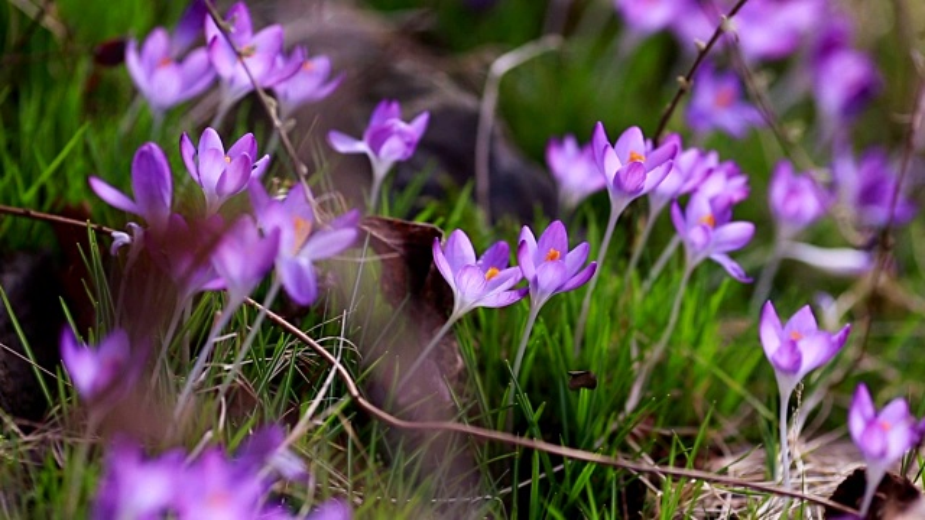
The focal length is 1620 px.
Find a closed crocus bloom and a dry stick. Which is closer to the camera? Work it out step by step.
Closed crocus bloom: pixel (797, 344), depth ~ 59.8 cm
Dry stick: pixel (492, 104), depth ~ 87.8 cm
Depths: 59.8 < 87.8
Closer to the camera: closed crocus bloom
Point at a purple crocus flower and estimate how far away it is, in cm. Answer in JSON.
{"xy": [301, 239], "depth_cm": 54.9}
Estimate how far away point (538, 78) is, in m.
1.010
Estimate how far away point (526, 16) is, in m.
1.141
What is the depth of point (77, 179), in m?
0.716
